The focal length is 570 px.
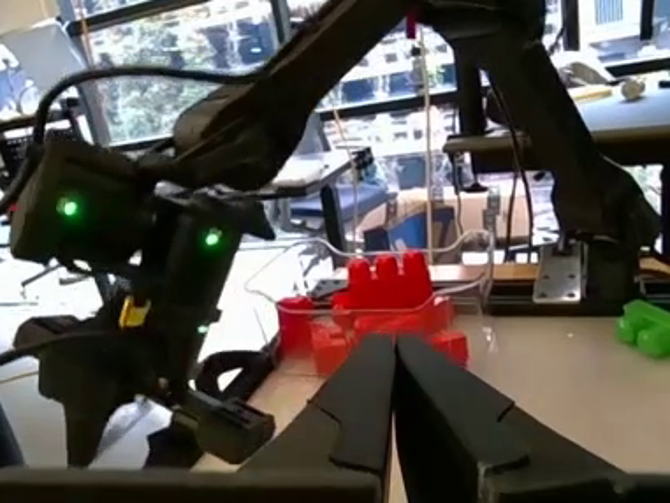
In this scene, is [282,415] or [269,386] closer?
[282,415]

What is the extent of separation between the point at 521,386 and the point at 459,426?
0.502m

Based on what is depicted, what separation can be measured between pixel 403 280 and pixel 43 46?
3.531 m

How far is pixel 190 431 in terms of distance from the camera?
1.162 ft

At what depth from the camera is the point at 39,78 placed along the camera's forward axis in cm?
345.5

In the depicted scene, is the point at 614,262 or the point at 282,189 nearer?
the point at 614,262

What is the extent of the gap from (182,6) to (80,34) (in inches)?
27.50

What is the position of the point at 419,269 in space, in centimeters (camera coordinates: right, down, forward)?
(9.7, 2.1, 65.7)

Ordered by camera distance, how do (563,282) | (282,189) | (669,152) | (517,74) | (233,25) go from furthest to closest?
(233,25) > (282,189) > (669,152) > (563,282) > (517,74)

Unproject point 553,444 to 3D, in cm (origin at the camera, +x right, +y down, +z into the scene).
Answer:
(2.5, 2.2, 6.5)

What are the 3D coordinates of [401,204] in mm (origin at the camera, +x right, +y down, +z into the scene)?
(355, -248, 3061)

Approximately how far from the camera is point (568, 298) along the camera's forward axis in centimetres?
64.5

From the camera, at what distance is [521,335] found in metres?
0.621

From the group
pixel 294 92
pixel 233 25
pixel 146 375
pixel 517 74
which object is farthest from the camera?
pixel 233 25

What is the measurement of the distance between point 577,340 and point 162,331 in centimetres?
43.7

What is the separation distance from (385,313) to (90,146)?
1.176ft

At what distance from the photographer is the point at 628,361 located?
0.538 m

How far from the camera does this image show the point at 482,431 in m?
0.067

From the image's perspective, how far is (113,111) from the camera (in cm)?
351.6

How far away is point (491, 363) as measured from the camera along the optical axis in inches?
22.76

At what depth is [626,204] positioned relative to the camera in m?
0.592

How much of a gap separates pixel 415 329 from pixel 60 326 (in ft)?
1.141

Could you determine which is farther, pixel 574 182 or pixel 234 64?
pixel 234 64
